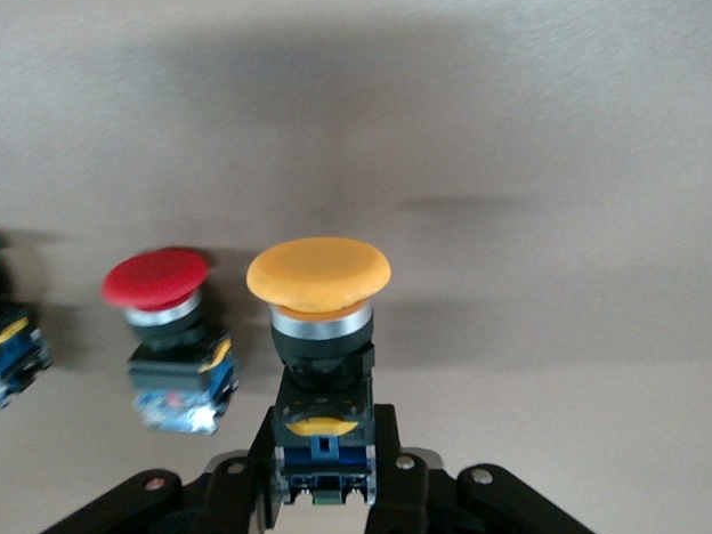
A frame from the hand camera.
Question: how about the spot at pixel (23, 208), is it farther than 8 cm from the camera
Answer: Yes

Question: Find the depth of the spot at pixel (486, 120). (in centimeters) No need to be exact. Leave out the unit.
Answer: 15

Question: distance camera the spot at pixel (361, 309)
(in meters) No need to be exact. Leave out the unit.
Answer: 0.12

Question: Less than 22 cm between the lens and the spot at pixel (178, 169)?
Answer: Yes

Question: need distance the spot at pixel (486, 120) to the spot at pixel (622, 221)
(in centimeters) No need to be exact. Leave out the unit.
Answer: 6

